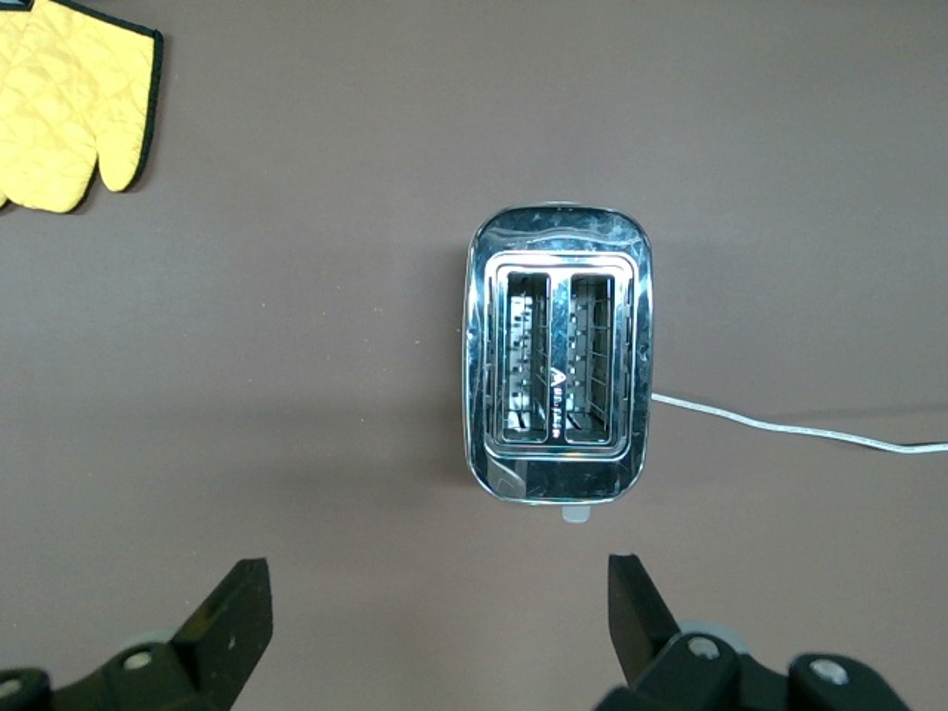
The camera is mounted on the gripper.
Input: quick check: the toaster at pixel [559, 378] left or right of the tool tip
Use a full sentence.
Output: The toaster at pixel [559, 378] is positioned to the gripper's right.
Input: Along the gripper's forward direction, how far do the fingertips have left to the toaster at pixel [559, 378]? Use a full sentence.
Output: Projected onto the approach axis, the distance from the fingertips to the toaster at pixel [559, 378] comes to 11.9 inches.
